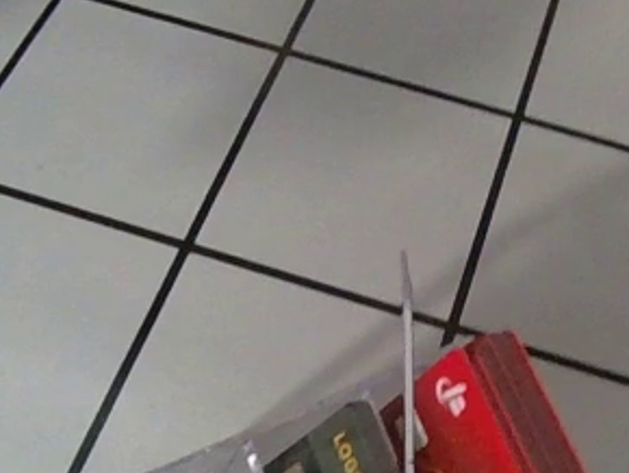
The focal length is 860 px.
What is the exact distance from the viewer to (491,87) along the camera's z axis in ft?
1.164

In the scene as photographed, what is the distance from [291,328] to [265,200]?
0.178 feet

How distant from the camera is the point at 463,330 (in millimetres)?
295

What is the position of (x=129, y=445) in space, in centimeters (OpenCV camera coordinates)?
(-5.9, 6.7, 27.5)

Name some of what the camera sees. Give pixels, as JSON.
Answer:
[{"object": "thin card", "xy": [408, 435]}]

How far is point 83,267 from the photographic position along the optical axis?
0.311 m

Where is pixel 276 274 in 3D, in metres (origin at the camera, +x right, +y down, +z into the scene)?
(-0.013, 0.014, 0.309)

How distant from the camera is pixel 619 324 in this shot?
296mm

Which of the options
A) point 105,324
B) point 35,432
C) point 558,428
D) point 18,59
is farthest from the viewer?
point 18,59

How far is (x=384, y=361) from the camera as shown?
290 millimetres

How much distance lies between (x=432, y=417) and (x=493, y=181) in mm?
141

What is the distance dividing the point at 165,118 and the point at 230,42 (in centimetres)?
4.6

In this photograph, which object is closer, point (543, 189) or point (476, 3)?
point (543, 189)

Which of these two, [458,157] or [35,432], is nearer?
[35,432]

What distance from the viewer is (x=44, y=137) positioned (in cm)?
34.3

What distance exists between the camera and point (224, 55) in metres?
0.365

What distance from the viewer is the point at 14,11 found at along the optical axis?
0.378 metres

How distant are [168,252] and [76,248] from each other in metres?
0.032
